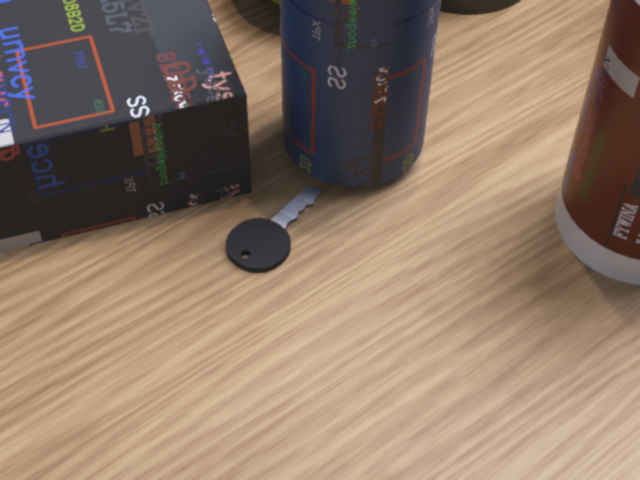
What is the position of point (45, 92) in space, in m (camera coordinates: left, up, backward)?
(0.103, 0.056, -0.417)

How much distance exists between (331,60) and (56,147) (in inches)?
4.18

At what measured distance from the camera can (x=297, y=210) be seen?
453mm

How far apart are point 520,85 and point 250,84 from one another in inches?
4.86

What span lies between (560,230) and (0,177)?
0.220m

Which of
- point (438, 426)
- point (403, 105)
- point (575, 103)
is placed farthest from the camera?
point (575, 103)

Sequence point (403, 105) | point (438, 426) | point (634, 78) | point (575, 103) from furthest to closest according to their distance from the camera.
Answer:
point (575, 103)
point (403, 105)
point (438, 426)
point (634, 78)

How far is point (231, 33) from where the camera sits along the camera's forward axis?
52.7 cm

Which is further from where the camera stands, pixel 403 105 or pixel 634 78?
pixel 403 105

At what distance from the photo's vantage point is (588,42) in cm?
52.6

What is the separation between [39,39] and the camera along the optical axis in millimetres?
436

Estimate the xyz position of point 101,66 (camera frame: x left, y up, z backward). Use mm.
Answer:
(84, 67, -426)

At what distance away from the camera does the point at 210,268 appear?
1.434ft

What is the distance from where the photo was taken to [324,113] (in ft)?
1.408

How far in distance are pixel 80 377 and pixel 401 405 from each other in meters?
0.117

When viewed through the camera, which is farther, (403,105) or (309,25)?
(403,105)

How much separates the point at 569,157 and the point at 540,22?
0.411 ft

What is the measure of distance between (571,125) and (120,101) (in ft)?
0.660

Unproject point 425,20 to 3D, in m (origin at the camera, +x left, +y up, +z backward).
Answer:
(-0.038, 0.080, -0.403)

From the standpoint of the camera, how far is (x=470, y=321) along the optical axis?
42.3 cm

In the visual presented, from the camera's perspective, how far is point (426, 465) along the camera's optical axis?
0.384 m

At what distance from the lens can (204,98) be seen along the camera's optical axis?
41.6cm
